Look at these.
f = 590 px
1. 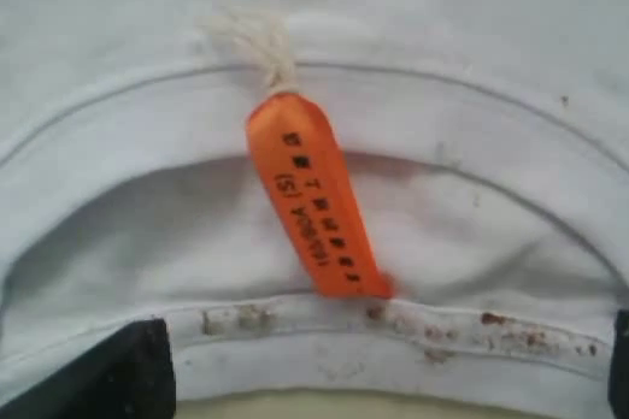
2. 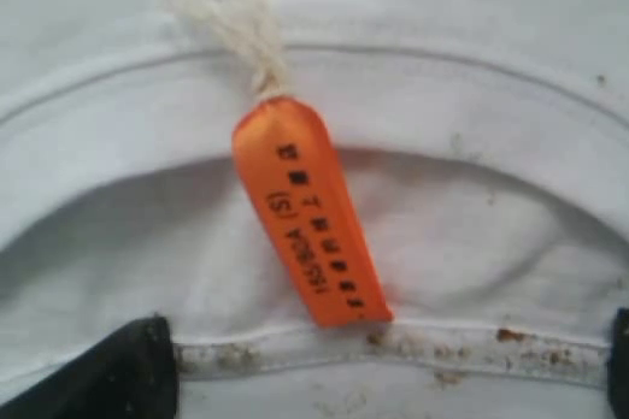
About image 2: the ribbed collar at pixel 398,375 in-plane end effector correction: 2 mm right, 7 mm down
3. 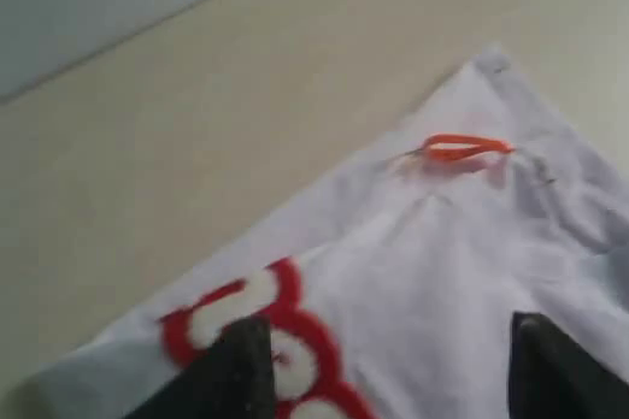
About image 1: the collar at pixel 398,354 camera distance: 147 mm
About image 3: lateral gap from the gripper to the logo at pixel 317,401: 34 mm left
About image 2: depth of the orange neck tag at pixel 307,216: 97 mm
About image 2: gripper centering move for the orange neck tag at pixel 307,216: 14 mm left, 35 mm up
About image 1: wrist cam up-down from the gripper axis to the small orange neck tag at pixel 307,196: 31 mm up
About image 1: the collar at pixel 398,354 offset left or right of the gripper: 2 mm right
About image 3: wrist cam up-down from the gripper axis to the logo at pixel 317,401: 124 mm down
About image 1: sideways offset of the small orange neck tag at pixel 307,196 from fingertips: 17 mm left
